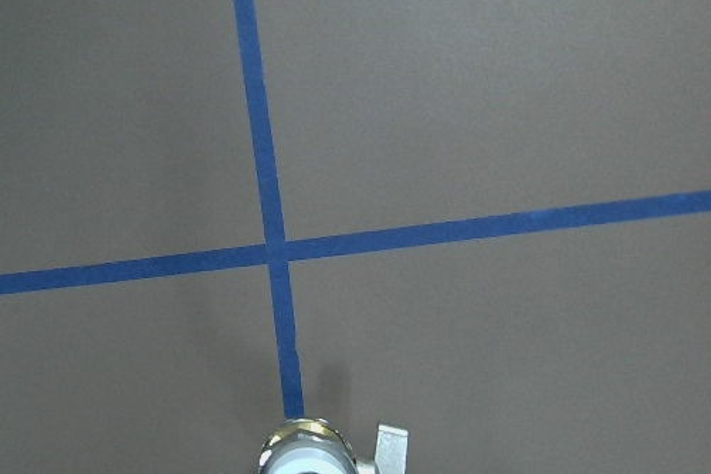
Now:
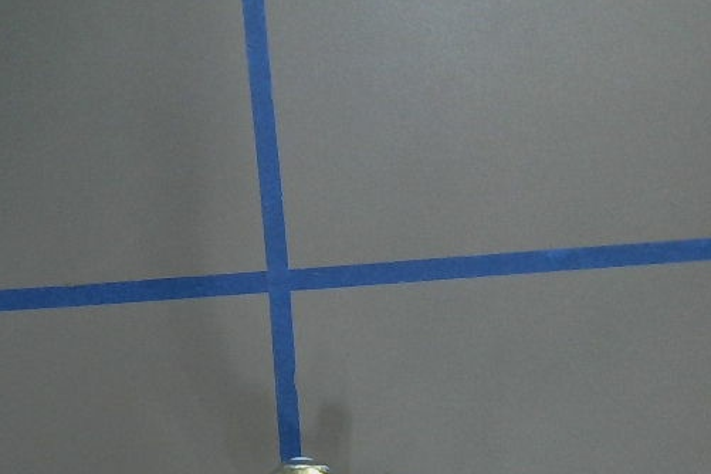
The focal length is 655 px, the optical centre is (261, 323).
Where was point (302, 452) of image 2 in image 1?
[305, 411]
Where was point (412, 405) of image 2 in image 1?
[407, 364]
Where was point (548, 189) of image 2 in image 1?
[529, 154]
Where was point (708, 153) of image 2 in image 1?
[684, 111]
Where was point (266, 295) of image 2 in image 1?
[265, 267]
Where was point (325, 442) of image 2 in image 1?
[326, 401]
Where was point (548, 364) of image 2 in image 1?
[536, 320]
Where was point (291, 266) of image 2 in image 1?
[288, 238]
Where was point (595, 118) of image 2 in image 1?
[571, 84]
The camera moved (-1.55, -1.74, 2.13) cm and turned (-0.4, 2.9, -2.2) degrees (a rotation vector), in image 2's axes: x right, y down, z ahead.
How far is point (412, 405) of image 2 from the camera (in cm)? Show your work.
Match in image 1: (407, 364)
Lens distortion: small
Without the rotation = (407, 364) rotated by (0.4, -2.9, 2.2) degrees = (371, 364)
Parallax in x = 371 - 412 = -41 px
Pixels from centre = 371 - 261 = 110 px
Depth = (focal length * move right - pixels from centre * move ahead) / parallax = (655 * (-1.55) - 110 * 2.13) / (-41) = (-1015.25 - 234.3) / (-41) = -1249.55 / (-41) = 30.5 cm
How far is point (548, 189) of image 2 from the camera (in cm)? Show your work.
Match in image 1: (529, 154)
Lens distortion: small
Without the rotation = (529, 154) rotated by (0.4, -2.9, 2.2) degrees = (498, 162)
Parallax in x = 498 - 548 = -50 px
Pixels from centre = 498 - 261 = 237 px
Depth = (focal length * move right - pixels from centre * move ahead) / parallax = (655 * (-1.55) - 237 * 2.13) / (-50) = (-1015.25 - 504.81) / (-50) = -1520.06 / (-50) = 30.4 cm
